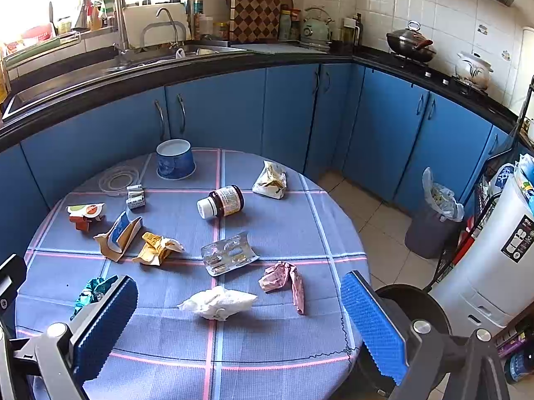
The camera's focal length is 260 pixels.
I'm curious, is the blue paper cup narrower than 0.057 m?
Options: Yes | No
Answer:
No
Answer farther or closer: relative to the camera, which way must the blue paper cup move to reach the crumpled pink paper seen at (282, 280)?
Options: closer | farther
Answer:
closer
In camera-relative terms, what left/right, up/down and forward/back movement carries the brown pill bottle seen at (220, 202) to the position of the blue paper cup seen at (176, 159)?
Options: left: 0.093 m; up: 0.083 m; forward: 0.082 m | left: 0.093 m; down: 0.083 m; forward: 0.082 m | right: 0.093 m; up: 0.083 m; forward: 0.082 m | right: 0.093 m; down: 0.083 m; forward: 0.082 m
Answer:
left: 0.093 m; up: 0.083 m; forward: 0.082 m
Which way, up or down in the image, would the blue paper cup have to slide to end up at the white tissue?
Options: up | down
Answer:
down
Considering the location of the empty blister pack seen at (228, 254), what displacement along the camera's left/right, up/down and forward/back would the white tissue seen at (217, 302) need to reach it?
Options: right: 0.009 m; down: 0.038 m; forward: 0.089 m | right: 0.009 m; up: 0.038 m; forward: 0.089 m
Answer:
right: 0.009 m; up: 0.038 m; forward: 0.089 m
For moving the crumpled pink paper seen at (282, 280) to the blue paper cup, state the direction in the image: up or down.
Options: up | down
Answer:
up
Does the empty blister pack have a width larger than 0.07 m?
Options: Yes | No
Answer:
No
